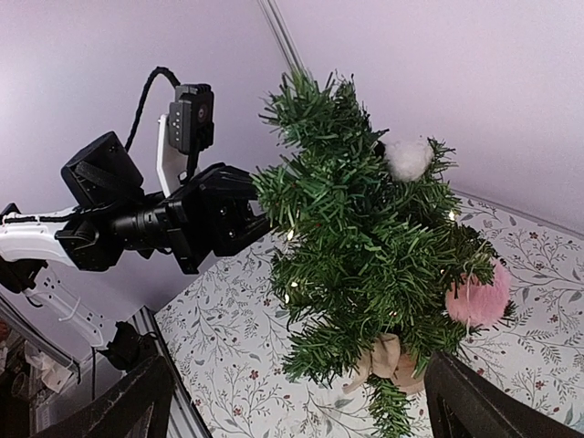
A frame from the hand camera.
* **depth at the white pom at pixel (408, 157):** 0.213 m
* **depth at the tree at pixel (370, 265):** 0.204 m
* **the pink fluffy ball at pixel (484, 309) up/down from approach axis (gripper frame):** Down by 0.060 m
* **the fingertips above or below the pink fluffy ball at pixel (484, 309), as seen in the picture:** Below
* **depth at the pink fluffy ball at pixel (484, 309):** 0.198 m
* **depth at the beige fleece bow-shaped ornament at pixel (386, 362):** 0.279 m
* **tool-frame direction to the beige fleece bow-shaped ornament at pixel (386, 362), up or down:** Down
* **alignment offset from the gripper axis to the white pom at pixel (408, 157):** Right by 0.083 m, up by 0.036 m
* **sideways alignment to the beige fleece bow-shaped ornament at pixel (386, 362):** Right by 0.092 m
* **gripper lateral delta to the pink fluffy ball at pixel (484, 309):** Right by 0.143 m
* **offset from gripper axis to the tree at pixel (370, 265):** Right by 0.051 m, down by 0.029 m
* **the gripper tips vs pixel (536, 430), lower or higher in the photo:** Higher
